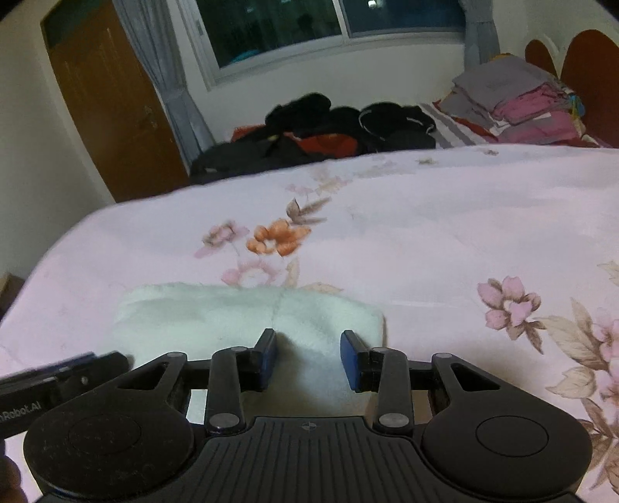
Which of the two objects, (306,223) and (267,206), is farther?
(267,206)

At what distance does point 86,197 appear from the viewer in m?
1.739

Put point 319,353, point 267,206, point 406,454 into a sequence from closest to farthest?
point 406,454, point 319,353, point 267,206

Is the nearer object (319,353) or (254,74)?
(319,353)

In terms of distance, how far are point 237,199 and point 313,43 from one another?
1525mm

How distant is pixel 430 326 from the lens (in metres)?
0.148

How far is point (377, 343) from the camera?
0.144 metres

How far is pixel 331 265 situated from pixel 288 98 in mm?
1596

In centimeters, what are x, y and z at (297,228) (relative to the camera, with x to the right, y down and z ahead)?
(-0.7, -2.9, 24.4)

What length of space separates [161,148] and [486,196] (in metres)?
1.917

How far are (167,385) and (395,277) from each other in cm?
15.3

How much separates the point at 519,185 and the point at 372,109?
33.91 inches

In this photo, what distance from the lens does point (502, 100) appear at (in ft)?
2.789

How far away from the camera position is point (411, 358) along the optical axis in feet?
0.452

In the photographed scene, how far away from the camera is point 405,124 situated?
2.960 feet

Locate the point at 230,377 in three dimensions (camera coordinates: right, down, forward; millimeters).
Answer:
(-22, 33, 75)

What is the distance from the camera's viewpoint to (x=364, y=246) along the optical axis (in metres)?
0.209

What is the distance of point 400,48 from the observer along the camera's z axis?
3.983 feet

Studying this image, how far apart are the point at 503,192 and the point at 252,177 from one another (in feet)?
0.966

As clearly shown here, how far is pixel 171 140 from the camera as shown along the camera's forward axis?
156.5 cm

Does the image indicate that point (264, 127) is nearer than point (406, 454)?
No

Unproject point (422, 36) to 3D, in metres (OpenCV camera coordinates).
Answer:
(0.673, -1.311, 1.150)

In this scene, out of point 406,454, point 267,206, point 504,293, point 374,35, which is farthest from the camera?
point 374,35
